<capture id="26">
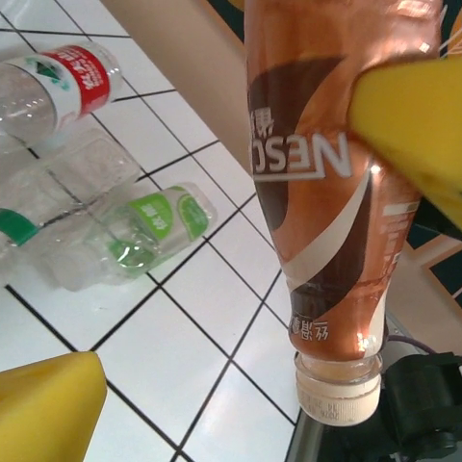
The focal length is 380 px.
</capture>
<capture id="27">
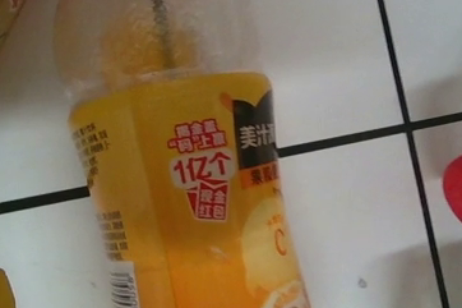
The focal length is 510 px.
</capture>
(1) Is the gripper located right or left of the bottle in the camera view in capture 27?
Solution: right
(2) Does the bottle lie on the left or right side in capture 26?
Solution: left
